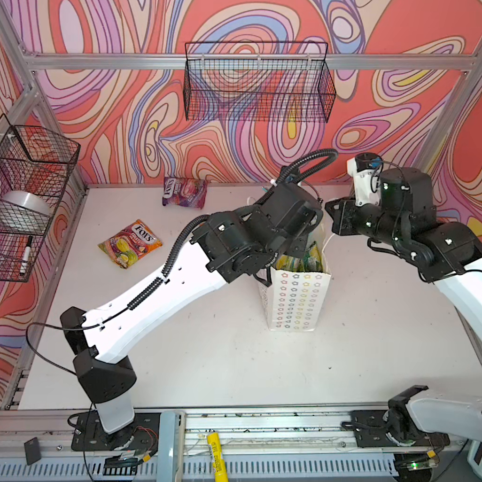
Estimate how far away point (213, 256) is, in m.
0.426
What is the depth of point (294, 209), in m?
0.450
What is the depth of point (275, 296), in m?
0.770
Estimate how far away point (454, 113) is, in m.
1.035
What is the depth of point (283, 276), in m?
0.711
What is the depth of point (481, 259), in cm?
45.9
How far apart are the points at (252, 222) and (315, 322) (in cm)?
49.3
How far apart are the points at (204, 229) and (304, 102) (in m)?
0.748
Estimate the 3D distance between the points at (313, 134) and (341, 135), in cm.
9.3
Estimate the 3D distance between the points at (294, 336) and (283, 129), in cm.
64.0
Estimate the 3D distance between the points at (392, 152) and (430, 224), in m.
0.755
